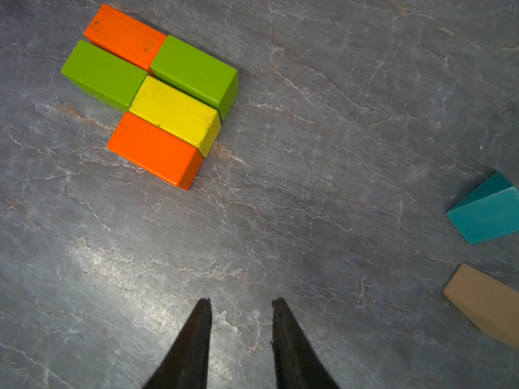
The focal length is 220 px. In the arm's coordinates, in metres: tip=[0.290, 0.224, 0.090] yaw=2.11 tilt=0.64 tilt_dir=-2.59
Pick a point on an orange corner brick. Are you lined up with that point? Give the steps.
Orange corner brick: pixel (141, 142)
Where the gripper would land, going straight down: (240, 276)
Error right in the image ≈ -0.072 m
Error up in the image ≈ 0.091 m
Image right, in the arm's axes = (cos(yaw), sin(yaw)) = (cos(2.11), sin(2.11)) = (-0.513, 0.858)
Image up, in the arm's axes = (-sin(yaw), cos(yaw)) = (-0.858, -0.513)
Move = error right × image right + error up × image up = -0.072 × (-0.513, 0.858) + 0.091 × (-0.858, -0.513) = (-0.041, -0.108) m
Goal = tip + move = (0.290, 0.224) + (-0.041, -0.108) = (0.249, 0.116) m
Distance to move = √((-0.041)² + (-0.108)²) = 0.116 m
Lined up (within 0.02 m)? 0.116 ≥ 0.02, so no
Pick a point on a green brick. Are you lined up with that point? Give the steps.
Green brick: pixel (104, 75)
Where the gripper would land, going straight down: (240, 276)
Error right in the image ≈ -0.104 m
Error up in the image ≈ 0.142 m
Image right, in the arm's axes = (cos(yaw), sin(yaw)) = (cos(2.11), sin(2.11)) = (-0.513, 0.858)
Image up, in the arm's axes = (-sin(yaw), cos(yaw)) = (-0.858, -0.513)
Move = error right × image right + error up × image up = -0.104 × (-0.513, 0.858) + 0.142 × (-0.858, -0.513) = (-0.068, -0.162) m
Goal = tip + move = (0.290, 0.224) + (-0.068, -0.162) = (0.222, 0.062) m
Distance to move = √((-0.068)² + (-0.162)²) = 0.176 m
Lined up (within 0.02 m)? 0.176 ≥ 0.02, so no
